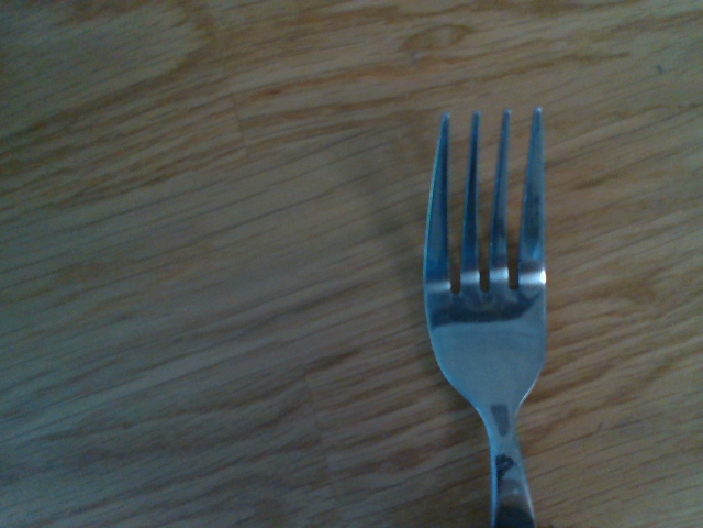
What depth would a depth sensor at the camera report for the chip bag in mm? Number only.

no chip bag visible

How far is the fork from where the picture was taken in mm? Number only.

152

